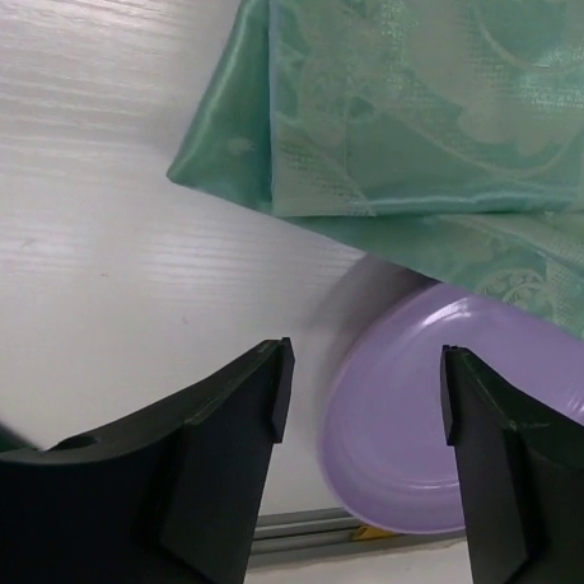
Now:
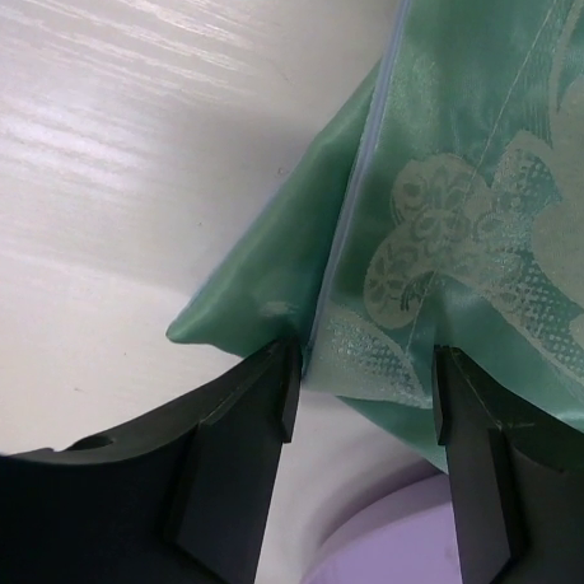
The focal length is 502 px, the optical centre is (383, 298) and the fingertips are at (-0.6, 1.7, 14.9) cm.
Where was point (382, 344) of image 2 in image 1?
[325, 162]
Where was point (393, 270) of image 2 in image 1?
[316, 94]
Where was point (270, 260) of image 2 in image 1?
[230, 104]
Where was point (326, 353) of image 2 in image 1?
[286, 176]
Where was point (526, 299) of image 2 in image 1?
[420, 109]
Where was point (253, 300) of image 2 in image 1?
[225, 140]
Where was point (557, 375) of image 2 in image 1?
[460, 164]
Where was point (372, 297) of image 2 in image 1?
[307, 120]
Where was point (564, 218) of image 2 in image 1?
[425, 36]
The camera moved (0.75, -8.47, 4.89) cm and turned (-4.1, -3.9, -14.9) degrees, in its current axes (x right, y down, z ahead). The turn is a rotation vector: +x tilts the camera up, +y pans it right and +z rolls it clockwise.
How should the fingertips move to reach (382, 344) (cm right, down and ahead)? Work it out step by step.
Same point in image 1: (325, 162)
Lens distortion: small
With the camera's turn undone = (325, 162) rotated by (4.1, 3.9, 14.9) degrees = (400, 117)
Shift in y = 117 − 344 = -227 px
Pixels from centre = 117 − 298 = -181 px
Depth = (focal length × move down − pixels from centre × move ahead) ÷ shift = (502 × (-8.47) − (-181) × 4.89) ÷ (-227) = (-4251.94 − (-885.09)) ÷ (-227) = -3366.85 ÷ (-227) = 14.8 cm
Right of the camera = (x − centre x) × depth ÷ focal length = (382 − 383) × 14.8 ÷ 502 = 0.0 cm
Down from the camera = (y − centre y) × depth ÷ focal length = (344 − 298) × 14.8 ÷ 502 = 1.4 cm
From the fingertips = (right, down, depth) − fingertips = (0.0, 1.4, 14.8) − (-0.6, 1.7, 14.9) = (0.6, -0.3, -0.1) cm
Would closing now pinch that exact spot? yes
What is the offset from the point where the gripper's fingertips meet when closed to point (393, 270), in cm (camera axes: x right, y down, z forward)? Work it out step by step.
Same point in image 1: (316, 94)
Lens distortion: small
With the camera's turn undone = (316, 94) rotated by (4.1, 3.9, 14.9) degrees = (409, 46)
Shift in y = 46 − 270 = -224 px
Pixels from centre = 46 − 298 = -252 px
Depth = (focal length × move down − pixels from centre × move ahead) ÷ shift = (502 × (-8.47) − (-252) × 4.89) ÷ (-224) = (-4251.94 − (-1232.28)) ÷ (-224) = -3019.66 ÷ (-224) = 13.5 cm
Right of the camera = (x − centre x) × depth ÷ focal length = (393 − 383) × 13.5 ÷ 502 = 0.3 cm
Down from the camera = (y − centre y) × depth ÷ focal length = (270 − 298) × 13.5 ÷ 502 = -0.8 cm
From the fingertips = (right, down, depth) − fingertips = (0.3, -0.8, 13.5) − (-0.6, 1.7, 14.9) = (0.9, -2.5, -1.4) cm
Would closing now pinch that exact spot? no
